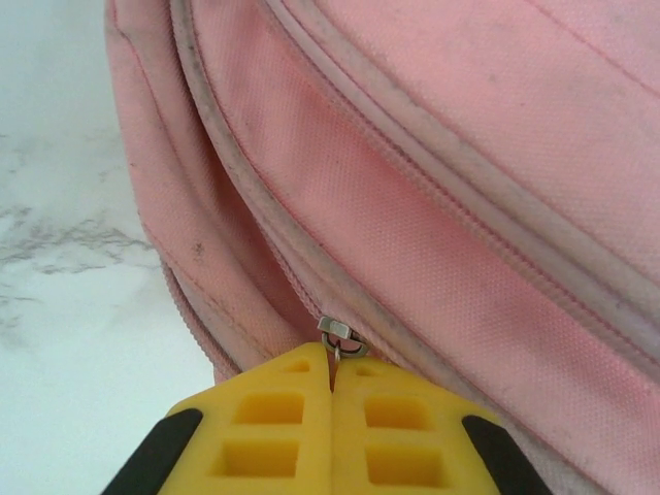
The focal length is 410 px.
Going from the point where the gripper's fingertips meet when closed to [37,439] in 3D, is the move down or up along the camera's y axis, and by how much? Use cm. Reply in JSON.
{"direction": "down", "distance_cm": 5.0}

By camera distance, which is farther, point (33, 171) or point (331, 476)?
point (33, 171)

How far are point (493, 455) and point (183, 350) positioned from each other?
13.9 centimetres

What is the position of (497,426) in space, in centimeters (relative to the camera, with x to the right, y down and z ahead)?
(2.7, 2.8, 6.2)

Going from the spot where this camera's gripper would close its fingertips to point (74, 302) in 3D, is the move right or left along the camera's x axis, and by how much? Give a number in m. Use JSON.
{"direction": "left", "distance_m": 0.109}

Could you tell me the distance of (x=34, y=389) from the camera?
0.17 metres

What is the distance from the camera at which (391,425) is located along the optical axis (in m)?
0.07

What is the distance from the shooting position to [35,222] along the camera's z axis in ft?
0.56

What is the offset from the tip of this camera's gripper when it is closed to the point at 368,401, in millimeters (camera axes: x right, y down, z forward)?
(5, -8, -23)

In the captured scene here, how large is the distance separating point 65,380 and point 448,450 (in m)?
0.18

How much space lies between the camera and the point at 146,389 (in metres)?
0.17

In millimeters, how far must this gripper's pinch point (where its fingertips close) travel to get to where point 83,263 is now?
132

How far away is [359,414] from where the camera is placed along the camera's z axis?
66 millimetres

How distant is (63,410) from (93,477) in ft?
0.10

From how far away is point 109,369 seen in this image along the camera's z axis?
17.0 cm

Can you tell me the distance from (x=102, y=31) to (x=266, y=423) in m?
0.17

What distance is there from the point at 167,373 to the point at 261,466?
0.12 metres

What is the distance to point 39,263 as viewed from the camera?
0.560 feet

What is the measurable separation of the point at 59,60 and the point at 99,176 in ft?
0.16

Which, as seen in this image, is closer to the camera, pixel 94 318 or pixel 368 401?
pixel 368 401

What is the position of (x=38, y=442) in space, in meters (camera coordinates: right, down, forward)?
(-0.126, 0.085, 0.175)

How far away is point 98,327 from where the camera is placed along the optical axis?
17.0 cm

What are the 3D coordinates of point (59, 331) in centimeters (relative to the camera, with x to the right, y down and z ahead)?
(-11.5, 3.6, 17.2)

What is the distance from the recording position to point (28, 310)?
172 millimetres
